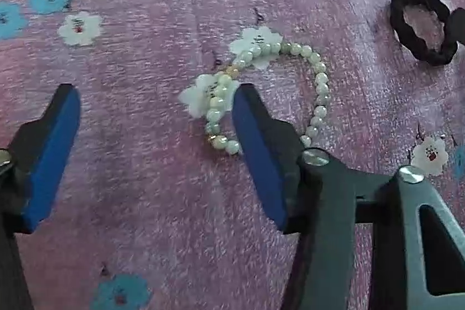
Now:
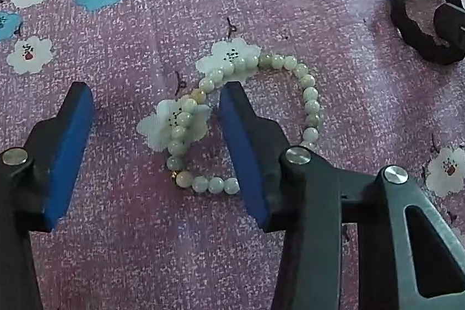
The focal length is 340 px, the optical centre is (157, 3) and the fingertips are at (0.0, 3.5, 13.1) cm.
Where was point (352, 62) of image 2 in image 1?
[356, 55]
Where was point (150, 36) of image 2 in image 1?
[191, 18]
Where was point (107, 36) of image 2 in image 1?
[153, 16]
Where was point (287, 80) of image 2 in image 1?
[302, 65]
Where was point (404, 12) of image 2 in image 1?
[402, 18]
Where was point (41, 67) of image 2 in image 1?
[91, 40]
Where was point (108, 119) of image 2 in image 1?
[153, 89]
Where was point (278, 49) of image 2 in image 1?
[296, 39]
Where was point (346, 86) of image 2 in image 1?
[350, 74]
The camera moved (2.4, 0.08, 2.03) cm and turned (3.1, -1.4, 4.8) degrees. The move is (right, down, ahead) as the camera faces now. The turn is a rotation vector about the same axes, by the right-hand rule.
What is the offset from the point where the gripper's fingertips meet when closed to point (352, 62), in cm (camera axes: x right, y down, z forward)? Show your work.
Match in image 1: (356, 55)
Lens distortion: too large to triangulate
Depth ≈ 13.0 cm
Right of the camera ≈ 8.6 cm
Down from the camera ≈ 2.6 cm
Offset = (right, down, depth) - fingertips = (8.6, 2.6, 13.0) - (0.0, 3.5, 13.1) = (8.6, -0.9, -0.1) cm
Between the fingers? no
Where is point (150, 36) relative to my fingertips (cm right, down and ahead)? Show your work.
Match in image 1: (191, 18)
Lens distortion: small
With the camera's turn undone = (191, 18) rotated by (-3.1, 1.4, -4.8) degrees = (201, 33)
Parallax in x = 201 - 150 = 51 px
Pixels from centre = 201 - 157 = 44 px
Depth = (focal length · move right - pixels from centre · move ahead) / parallax = (340 · 2.4 - 44 · 2.03) / 51 = (816 - 89.32) / 51 = 726.68 / 51 = 14.2 cm
Right of the camera = (x - centre x) · depth / focal length = (150 - 157) · 14.2 / 340 = -0.3 cm
Down from the camera = (y - centre y) · depth / focal length = (36 - 3) · 14.2 / 340 = 1.4 cm
Offset = (right, down, depth) - fingertips = (-0.3, 1.4, 14.2) - (0.0, 3.5, 13.1) = (-0.3, -2.1, 1.1) cm
Between the fingers? no
